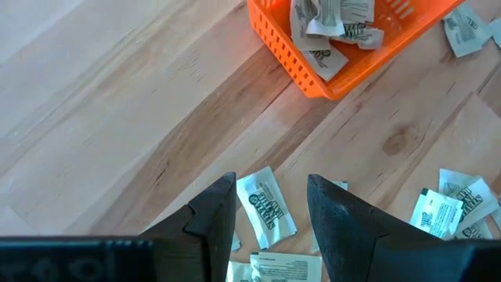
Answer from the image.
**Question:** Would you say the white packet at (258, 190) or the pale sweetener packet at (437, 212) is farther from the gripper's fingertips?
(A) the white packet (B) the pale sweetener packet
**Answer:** (B)

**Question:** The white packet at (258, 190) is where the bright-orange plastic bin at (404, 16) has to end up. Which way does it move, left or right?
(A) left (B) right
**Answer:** (A)

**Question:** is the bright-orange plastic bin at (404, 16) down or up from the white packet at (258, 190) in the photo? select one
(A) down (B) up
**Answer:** (B)

